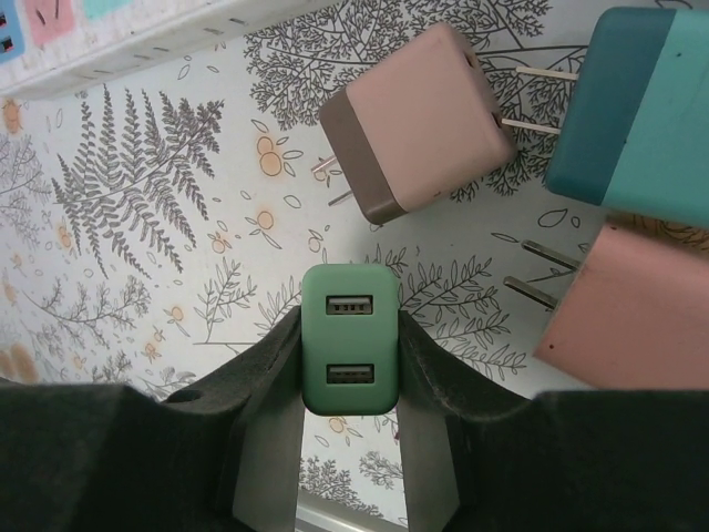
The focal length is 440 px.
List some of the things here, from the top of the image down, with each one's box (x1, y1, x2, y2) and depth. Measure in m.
1. white power strip: [0, 0, 338, 100]; 0.179 m
2. teal usb charger: [546, 8, 709, 227]; 0.092 m
3. pink usb charger: [312, 23, 516, 224]; 0.115 m
4. pink usb charger: [505, 222, 709, 389]; 0.100 m

